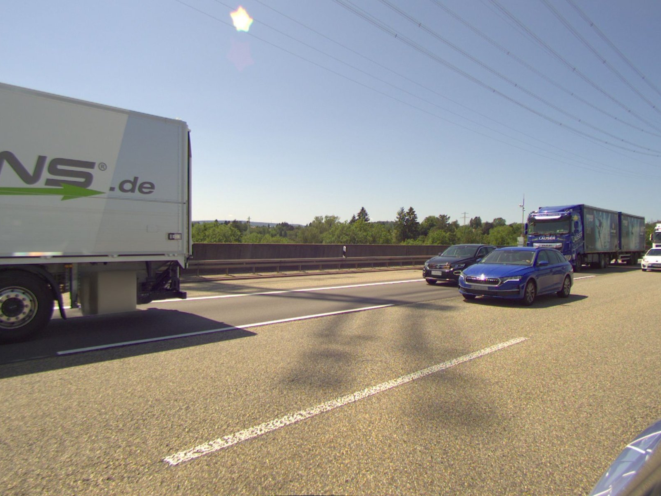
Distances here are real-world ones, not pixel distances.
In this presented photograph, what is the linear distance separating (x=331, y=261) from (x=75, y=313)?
13640mm

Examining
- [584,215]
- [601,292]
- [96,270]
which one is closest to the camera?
[96,270]

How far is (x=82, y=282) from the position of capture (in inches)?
268

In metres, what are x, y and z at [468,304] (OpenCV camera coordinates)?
(3.41, 1.35, 10.36)

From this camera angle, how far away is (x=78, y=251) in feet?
21.3

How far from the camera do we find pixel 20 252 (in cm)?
575

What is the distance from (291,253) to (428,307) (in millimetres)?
11576

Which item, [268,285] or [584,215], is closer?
[268,285]

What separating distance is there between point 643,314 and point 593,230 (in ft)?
64.0

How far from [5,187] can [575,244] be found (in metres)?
26.2

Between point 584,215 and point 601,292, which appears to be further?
point 584,215

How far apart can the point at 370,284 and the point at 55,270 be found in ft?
34.8

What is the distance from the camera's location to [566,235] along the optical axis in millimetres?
24244

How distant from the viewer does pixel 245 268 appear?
18.7 m

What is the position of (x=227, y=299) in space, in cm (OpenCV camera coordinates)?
(-277, 132, 1085)

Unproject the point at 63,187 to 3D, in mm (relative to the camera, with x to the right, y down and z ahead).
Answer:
(-4134, -893, 6148)

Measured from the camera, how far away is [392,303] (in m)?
10.3

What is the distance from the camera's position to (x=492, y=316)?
8.71m

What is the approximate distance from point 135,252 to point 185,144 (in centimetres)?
214

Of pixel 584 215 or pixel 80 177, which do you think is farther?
pixel 584 215

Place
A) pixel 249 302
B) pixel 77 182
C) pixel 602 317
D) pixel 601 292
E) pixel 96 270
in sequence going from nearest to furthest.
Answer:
pixel 77 182 < pixel 96 270 < pixel 602 317 < pixel 249 302 < pixel 601 292

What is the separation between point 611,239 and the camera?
2895 cm

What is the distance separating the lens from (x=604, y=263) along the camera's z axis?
28020 mm
